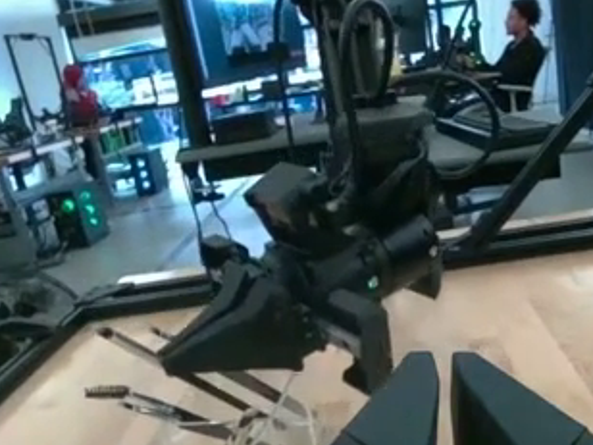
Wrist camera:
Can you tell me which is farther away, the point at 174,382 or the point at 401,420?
Of the point at 174,382 and the point at 401,420, the one sitting further away is the point at 174,382.

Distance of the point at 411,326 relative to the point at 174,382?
The straight-line distance between the point at 174,382 and the point at 411,326 is 0.246 m.

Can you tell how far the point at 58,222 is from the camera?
The point at 58,222 has a depth from the camera of 4.721 m.

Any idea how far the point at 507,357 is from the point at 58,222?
The point at 507,357 and the point at 58,222 are 4.583 m apart.

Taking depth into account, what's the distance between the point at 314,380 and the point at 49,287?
The point at 314,380 and the point at 49,287 are 2.578 m apart.

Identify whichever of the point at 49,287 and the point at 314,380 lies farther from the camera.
Checking the point at 49,287 against the point at 314,380, the farther from the camera turns out to be the point at 49,287.

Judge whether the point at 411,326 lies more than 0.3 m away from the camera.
Yep

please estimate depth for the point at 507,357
The distance from the camera to the point at 507,357 comes out to 0.540 m.

